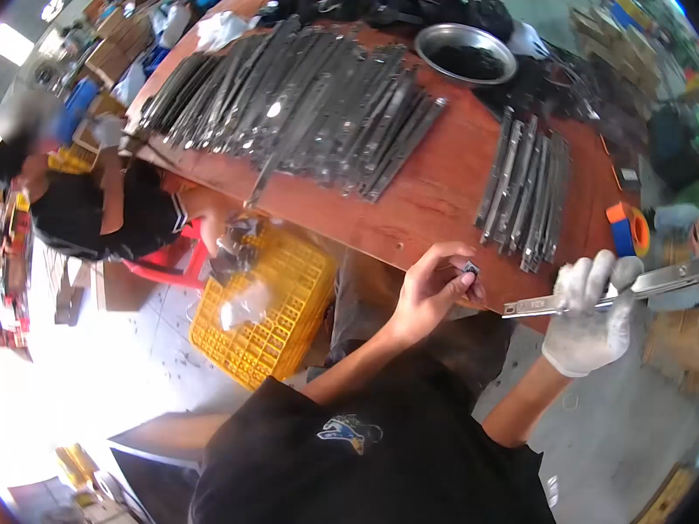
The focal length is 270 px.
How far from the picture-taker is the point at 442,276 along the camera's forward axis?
0.309 m

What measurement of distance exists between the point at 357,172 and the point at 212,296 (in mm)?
756

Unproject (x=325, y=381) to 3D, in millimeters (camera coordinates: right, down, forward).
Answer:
(-33, 172, 360)

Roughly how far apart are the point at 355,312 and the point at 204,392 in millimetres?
1256

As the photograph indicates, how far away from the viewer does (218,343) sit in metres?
0.927

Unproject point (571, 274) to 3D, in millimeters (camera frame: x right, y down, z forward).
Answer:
(189, 12, 171)

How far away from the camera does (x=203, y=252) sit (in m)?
1.123

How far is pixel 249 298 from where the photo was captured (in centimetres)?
86.8

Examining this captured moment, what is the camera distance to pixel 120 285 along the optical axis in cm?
211.8

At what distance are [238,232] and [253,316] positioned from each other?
29.7cm

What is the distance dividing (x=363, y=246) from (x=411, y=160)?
0.194 meters

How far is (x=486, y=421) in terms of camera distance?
301 millimetres

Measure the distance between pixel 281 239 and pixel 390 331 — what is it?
68.6 centimetres

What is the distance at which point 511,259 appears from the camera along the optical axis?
0.429m

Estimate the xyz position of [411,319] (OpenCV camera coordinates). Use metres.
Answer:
(0.070, 0.065, 0.297)

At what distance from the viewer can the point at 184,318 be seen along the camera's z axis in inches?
50.60

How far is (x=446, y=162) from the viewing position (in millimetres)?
478
